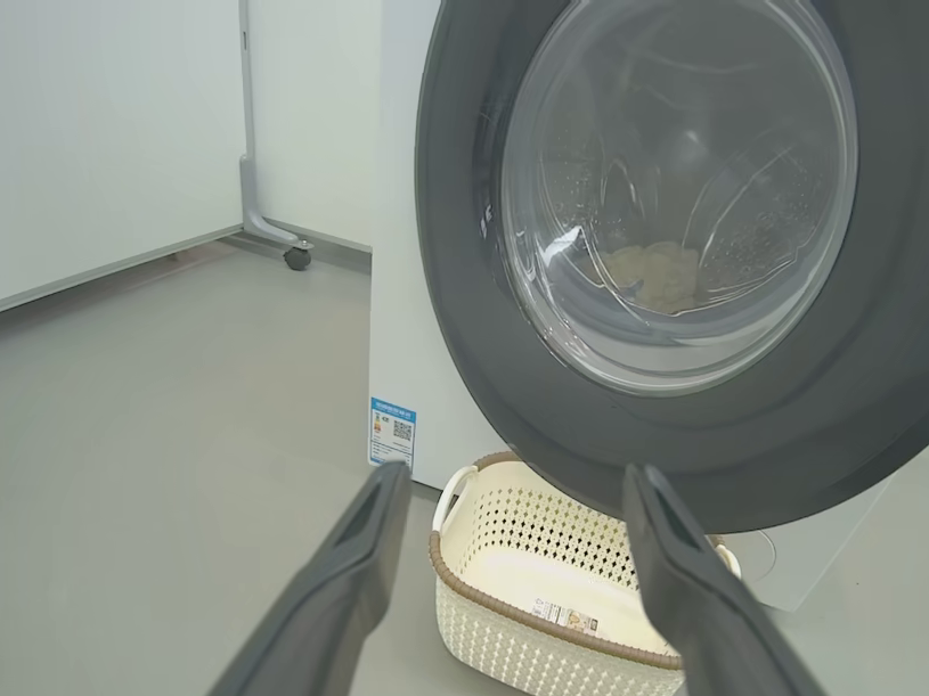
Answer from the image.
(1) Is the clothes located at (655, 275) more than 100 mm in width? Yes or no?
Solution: no
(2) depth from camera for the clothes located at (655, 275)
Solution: 56.0 cm
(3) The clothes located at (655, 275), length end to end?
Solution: 10.6 cm
